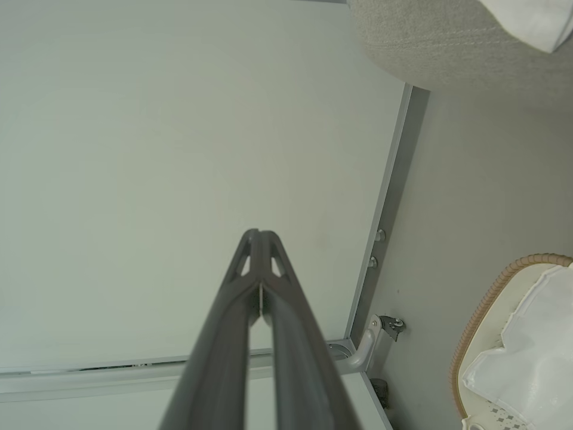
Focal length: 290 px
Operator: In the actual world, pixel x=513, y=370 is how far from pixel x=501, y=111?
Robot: 41.0 centimeters.
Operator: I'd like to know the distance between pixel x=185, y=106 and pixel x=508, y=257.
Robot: 65.1 centimeters.
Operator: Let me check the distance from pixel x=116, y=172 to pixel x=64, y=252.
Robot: 25.9 centimeters.
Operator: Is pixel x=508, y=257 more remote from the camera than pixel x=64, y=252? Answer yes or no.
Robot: No.
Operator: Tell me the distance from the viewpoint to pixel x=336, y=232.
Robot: 80.0 centimeters.
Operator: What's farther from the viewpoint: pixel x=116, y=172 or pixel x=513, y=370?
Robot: Pixel x=116, y=172.
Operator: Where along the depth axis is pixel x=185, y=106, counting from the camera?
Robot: 57.8 centimeters.
